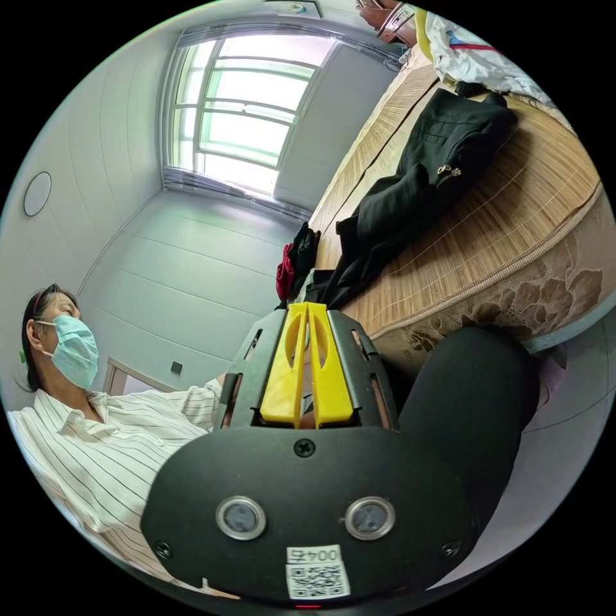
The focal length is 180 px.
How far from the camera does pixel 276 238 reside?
251.8 centimetres

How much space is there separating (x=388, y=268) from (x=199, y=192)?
328.6cm

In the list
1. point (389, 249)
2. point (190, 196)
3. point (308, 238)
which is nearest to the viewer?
point (389, 249)

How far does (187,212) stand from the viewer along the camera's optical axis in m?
2.11

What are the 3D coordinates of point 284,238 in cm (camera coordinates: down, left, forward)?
(-115.3, 38.3, 257.2)

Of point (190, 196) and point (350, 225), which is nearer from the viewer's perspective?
point (350, 225)

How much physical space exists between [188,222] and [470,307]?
303.7cm

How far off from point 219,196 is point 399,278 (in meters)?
3.12

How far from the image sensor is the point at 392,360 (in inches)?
14.17

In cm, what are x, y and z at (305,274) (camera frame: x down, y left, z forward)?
(-23.9, 2.5, 106.8)

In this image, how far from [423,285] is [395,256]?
0.377 feet

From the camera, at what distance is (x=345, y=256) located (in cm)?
44.6

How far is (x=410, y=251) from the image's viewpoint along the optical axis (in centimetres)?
30.4

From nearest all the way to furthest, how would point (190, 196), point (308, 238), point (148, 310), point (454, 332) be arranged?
point (454, 332) → point (308, 238) → point (148, 310) → point (190, 196)

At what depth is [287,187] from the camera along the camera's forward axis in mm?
2235

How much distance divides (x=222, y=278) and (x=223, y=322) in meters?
0.56

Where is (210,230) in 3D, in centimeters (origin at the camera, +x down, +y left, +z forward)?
(-118.5, 141.1, 216.1)

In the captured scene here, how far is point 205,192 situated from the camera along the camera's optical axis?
2.20m

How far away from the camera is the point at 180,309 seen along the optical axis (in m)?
1.71

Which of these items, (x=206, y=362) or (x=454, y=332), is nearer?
(x=454, y=332)

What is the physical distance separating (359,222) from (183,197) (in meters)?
3.29

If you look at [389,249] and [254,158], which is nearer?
[389,249]

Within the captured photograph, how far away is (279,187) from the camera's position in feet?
7.37
